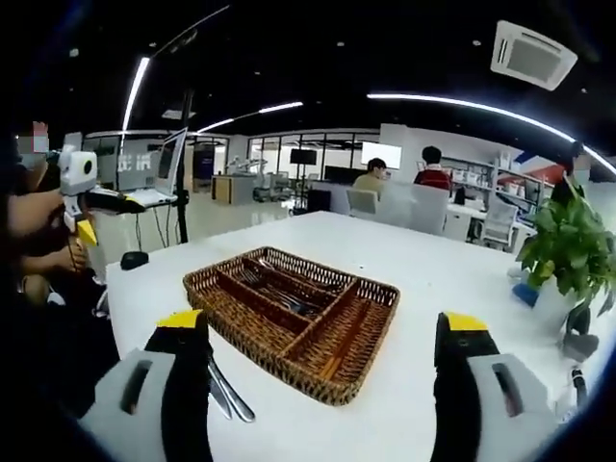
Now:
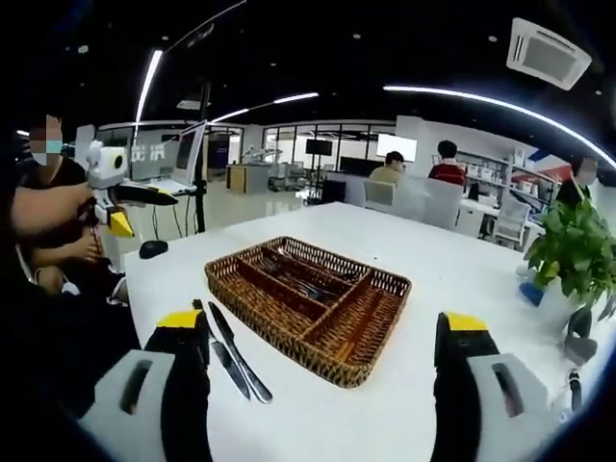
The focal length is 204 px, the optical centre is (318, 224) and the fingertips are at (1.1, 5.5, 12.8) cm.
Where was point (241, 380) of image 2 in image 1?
[222, 397]
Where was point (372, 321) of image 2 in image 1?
[360, 334]
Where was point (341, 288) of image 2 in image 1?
[325, 299]
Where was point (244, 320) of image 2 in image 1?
[224, 334]
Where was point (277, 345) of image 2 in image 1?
[258, 361]
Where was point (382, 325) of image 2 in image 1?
[371, 338]
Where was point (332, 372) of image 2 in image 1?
[317, 389]
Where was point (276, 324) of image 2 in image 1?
[256, 340]
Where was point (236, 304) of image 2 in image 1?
[214, 318]
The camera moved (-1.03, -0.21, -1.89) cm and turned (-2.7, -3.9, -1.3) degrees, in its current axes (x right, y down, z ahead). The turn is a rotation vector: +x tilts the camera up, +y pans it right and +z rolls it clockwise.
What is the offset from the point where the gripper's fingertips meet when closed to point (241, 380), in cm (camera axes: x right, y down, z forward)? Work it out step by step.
Same point in image 1: (222, 397)
Lens distortion: too large to triangulate
Depth by eye: about 19.2 cm
Right of the camera: about -10.1 cm
Down from the camera: about 20.3 cm
Offset = (right, down, depth) - fingertips = (-10.1, 20.3, 19.2) - (1.1, 5.5, 12.8) = (-11.2, 14.8, 6.4) cm
Would closing now pinch that exact spot? no
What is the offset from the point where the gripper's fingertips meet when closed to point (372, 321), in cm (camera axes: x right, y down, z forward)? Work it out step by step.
Same point in image 1: (360, 334)
Lens distortion: too large to triangulate
Depth by eye: about 32.1 cm
Right of the camera: about 9.5 cm
Down from the camera: about 17.3 cm
Offset = (right, down, depth) - fingertips = (9.5, 17.3, 32.1) - (1.1, 5.5, 12.8) = (8.4, 11.8, 19.3) cm
Would closing now pinch that exact spot? no
